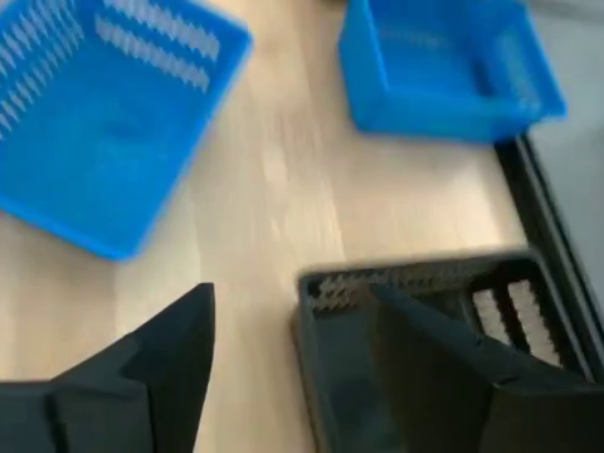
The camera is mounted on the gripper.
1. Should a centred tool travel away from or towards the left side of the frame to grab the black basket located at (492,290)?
away from
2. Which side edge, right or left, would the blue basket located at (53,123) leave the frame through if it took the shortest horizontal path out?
left
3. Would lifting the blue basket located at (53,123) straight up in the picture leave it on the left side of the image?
yes
